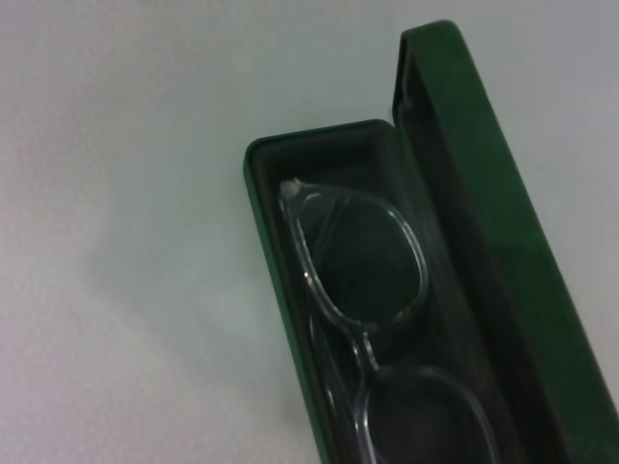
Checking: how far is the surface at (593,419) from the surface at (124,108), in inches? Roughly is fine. 8 inches
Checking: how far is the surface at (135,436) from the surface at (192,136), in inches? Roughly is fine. 5 inches
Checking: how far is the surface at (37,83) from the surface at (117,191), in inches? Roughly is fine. 2 inches
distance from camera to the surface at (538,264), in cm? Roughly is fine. 17 centimeters
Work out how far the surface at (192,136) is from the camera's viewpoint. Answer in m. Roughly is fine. 0.25 meters
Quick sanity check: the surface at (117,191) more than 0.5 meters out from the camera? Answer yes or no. no
